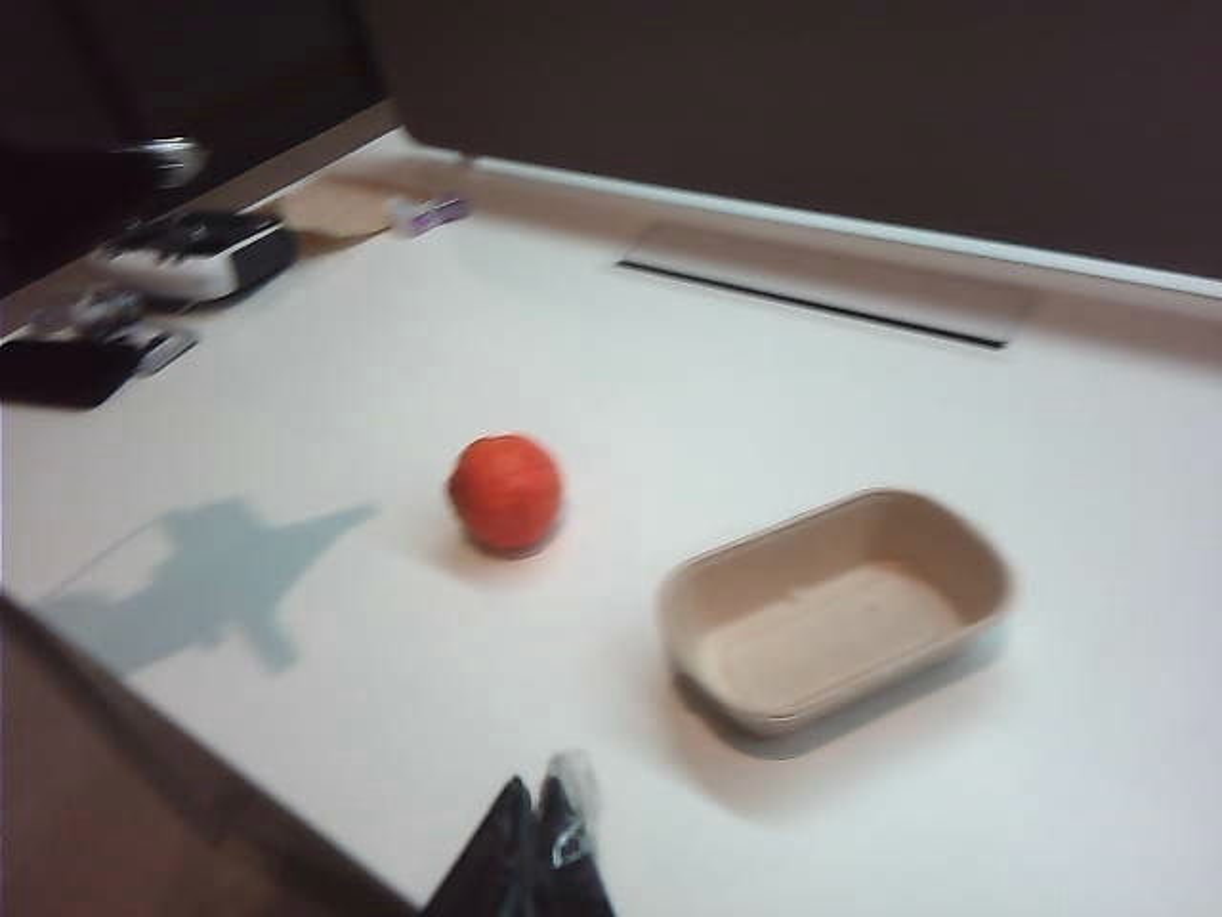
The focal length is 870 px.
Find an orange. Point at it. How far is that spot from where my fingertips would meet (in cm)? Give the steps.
Where the fingertips would meet: at (540, 793), depth ≈ 9.6 cm
Orange: at (506, 490), depth ≈ 54.0 cm
Ahead = object depth − fingertip depth = 54.0 − 9.6 = 44.4 cm
Right of the fingertips ≈ -6.3 cm
Down from the fingertips ≈ -1.6 cm
Distance = √(ahead² + right² + down²) = √(44.4² + (-6.3)² + (-1.6)²) = 44.9 cm
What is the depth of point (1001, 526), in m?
0.551
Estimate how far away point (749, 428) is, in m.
0.651
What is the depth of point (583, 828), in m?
0.424
